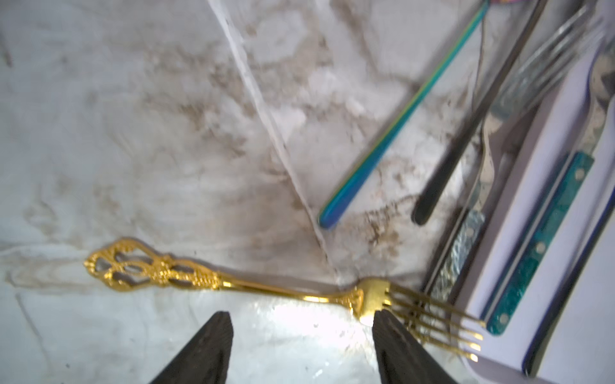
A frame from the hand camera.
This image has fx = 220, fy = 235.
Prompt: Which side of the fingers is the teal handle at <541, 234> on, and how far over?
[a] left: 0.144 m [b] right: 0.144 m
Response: b

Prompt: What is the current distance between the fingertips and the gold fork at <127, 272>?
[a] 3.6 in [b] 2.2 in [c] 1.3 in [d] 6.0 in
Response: a

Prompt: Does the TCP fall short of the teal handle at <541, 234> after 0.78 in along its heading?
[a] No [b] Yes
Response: b

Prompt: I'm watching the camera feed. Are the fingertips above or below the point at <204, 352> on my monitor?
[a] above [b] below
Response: a

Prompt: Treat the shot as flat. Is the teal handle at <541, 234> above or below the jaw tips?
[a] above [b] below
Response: a

